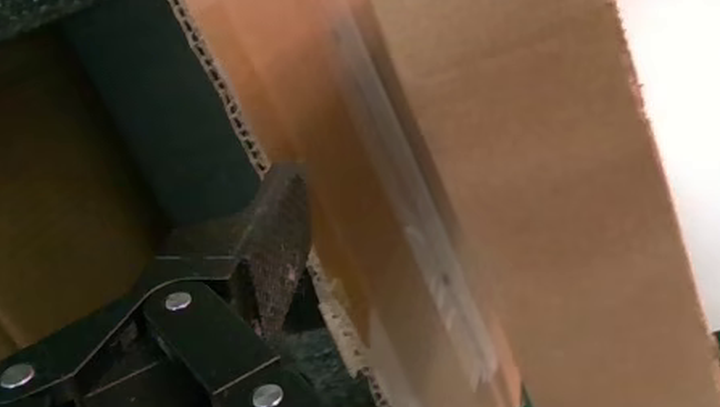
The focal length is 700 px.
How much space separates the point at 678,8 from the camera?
1.206 feet

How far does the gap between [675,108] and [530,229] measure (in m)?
0.269

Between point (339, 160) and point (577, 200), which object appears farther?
point (339, 160)

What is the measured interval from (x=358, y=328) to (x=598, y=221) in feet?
0.387

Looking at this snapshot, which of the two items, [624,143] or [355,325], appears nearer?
[624,143]

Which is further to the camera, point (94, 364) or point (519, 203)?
point (519, 203)

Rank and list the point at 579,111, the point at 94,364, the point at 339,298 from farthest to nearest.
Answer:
the point at 339,298 > the point at 579,111 > the point at 94,364

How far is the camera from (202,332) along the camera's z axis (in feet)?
0.353

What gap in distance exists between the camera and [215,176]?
55.4 centimetres

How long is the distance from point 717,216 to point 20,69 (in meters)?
0.466

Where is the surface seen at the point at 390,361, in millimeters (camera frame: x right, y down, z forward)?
(13, 62, 285)

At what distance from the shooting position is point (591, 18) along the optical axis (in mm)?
147

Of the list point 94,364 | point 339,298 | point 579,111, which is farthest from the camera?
point 339,298

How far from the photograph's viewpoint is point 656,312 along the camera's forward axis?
0.182 metres

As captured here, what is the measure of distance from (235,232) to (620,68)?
90 millimetres

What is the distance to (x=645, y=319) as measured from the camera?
7.23 inches

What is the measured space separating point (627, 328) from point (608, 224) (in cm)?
3.4

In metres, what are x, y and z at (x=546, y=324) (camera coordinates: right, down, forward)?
(0.052, 0.033, 0.191)

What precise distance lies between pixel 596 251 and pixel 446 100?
57 millimetres

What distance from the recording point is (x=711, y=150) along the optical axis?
1.318 feet

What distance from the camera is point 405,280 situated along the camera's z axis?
0.321 m

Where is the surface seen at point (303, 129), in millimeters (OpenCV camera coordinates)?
(-20, -27, 262)

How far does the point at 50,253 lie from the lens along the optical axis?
49.9 centimetres
